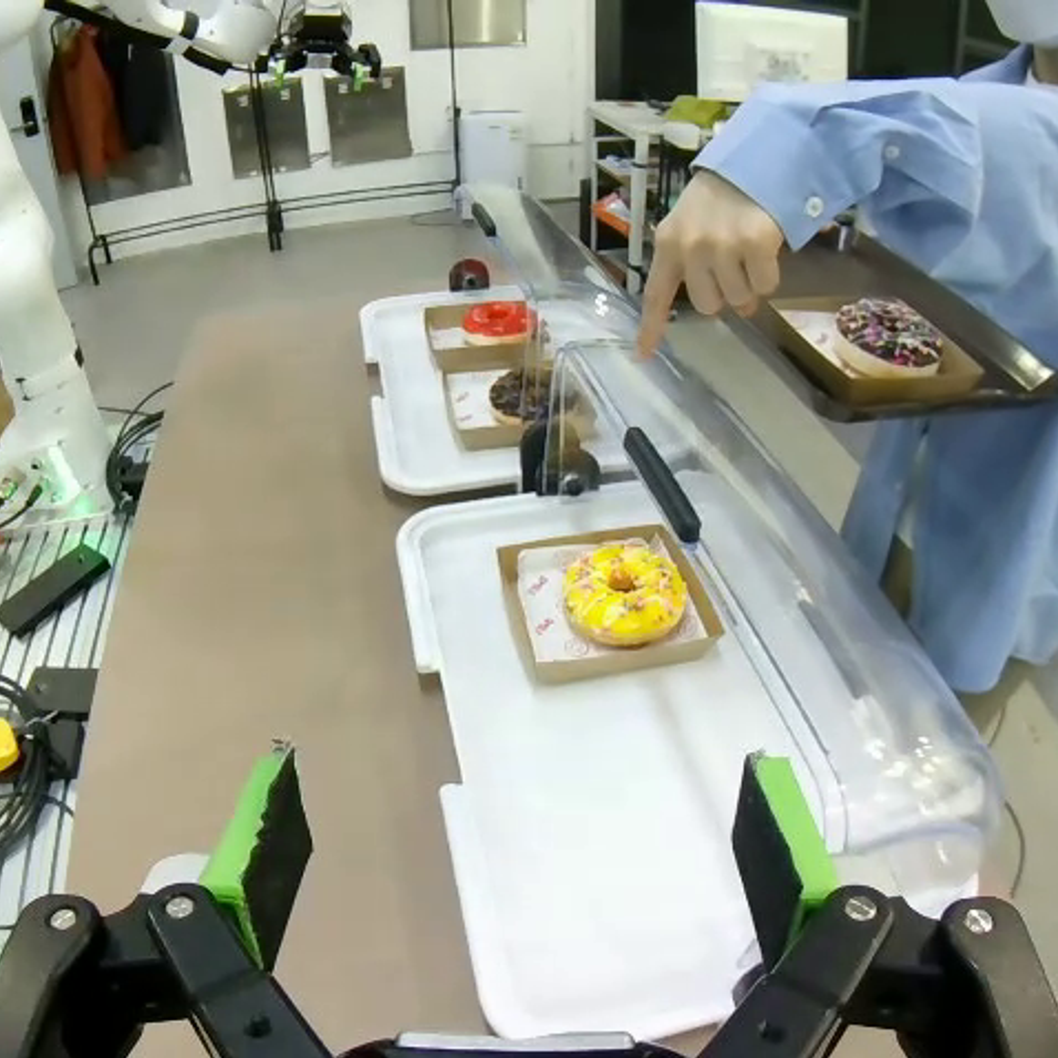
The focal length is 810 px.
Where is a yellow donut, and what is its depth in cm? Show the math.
Position in the image: (627, 592)
Endpoints: (565, 594), (685, 594)
Span in pixels = 685 − 565 = 120 px
Actual span ≈ 9.0 cm
Distance from the camera = focal length × actual span ÷ span in pixels = 810 × 9.0 ÷ 120 = 60.8 cm
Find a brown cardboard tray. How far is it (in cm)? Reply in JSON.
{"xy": [667, 651], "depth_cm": 56.6}
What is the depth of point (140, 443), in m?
1.055
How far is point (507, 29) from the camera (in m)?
3.422
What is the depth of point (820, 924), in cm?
9.1
